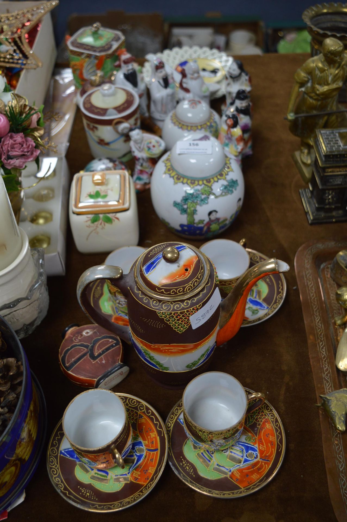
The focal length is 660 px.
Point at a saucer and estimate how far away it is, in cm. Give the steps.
Position in the image: (113, 478)
Endpoints: (58, 491), (166, 435)
Size in pixels = sqrt((166 - 58)**2 + (491 - 435)**2) = 122 px
Physical size ~ 11.3 cm
Distance from the camera = focal length * physical size / size in pixels = 660 * 11.3 / 122 = 61.1 cm
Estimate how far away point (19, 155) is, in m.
0.710
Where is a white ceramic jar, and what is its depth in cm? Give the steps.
Position in the image: (197, 190)
Endpoints: (190, 238), (205, 134)
Size in pixels = sqrt((205 - 190)**2 + (238 - 134)**2) = 105 px
Physical size ~ 12.1 cm
Distance from the camera = focal length * physical size / size in pixels = 660 * 12.1 / 105 = 76.1 cm
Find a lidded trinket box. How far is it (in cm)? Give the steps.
Position in the image: (103, 211)
Endpoints: (102, 172), (104, 251)
Size in pixels = sqrt((104 - 102)**2 + (251 - 172)**2) = 79 px
Physical size ~ 9.4 cm
Distance from the camera = focal length * physical size / size in pixels = 660 * 9.4 / 79 = 78.5 cm
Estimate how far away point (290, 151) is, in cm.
96.1
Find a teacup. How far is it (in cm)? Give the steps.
Position in the image: (98, 428)
Endpoints: (85, 391), (111, 466)
Size in pixels = sqrt((111 - 85)**2 + (466 - 391)**2) = 79 px
Physical size ~ 7.5 cm
Distance from the camera = focal length * physical size / size in pixels = 660 * 7.5 / 79 = 62.7 cm
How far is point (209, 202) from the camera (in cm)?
76.1
